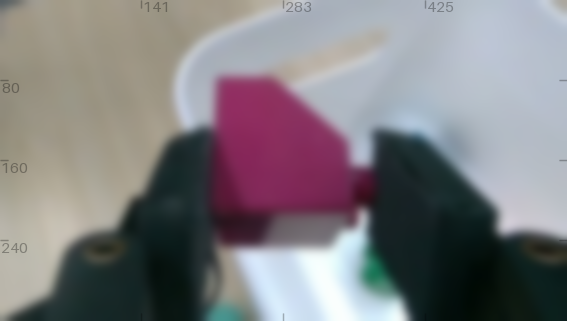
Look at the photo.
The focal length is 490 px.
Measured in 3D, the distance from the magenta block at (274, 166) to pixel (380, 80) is 23.6 centimeters.
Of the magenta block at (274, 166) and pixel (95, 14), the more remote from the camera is pixel (95, 14).
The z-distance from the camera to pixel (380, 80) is 32.0 centimeters.
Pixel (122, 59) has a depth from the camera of 40.1 centimeters.
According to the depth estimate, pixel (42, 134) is 36.4 centimeters from the camera.
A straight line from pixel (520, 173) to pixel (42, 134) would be 33.2 centimeters long.
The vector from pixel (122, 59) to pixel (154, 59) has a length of 2.7 centimeters.
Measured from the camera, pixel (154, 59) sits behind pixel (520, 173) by 10.4 centimeters.
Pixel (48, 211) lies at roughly 33.5 centimeters from the camera.
